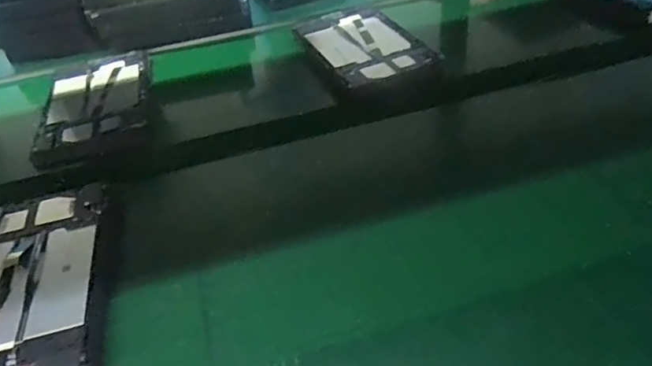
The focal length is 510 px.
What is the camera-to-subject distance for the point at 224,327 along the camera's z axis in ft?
1.522

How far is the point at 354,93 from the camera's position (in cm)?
69.6

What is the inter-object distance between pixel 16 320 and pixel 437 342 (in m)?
0.377

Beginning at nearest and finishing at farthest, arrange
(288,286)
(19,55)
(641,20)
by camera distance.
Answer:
(288,286)
(641,20)
(19,55)

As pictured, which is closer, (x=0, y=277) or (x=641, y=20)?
(x=0, y=277)

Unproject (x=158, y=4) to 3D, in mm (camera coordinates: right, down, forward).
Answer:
(-285, -305, 863)

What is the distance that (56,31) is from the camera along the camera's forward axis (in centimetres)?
84.6

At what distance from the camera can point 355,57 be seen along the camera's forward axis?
758mm

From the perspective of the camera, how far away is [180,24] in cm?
88.7

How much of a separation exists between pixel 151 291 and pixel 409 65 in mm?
468

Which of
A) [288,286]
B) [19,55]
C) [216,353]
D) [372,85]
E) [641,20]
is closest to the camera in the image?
[216,353]

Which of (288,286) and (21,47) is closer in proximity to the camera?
(288,286)

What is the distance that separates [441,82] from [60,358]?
1.977 ft

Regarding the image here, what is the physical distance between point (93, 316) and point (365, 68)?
0.473m

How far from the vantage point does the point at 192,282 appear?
0.522m

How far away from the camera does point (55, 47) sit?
0.859 metres

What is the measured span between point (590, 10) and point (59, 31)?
0.898m

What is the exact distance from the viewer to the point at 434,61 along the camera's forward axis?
0.754 metres

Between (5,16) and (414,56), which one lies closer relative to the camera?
(414,56)

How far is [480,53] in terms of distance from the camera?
1.189 m

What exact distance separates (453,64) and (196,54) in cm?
55.6

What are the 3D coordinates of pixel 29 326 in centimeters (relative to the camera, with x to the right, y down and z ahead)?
(-26.5, 12.8, 45.5)

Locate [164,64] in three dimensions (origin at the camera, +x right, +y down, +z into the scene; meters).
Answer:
(-0.276, -0.202, 0.867)
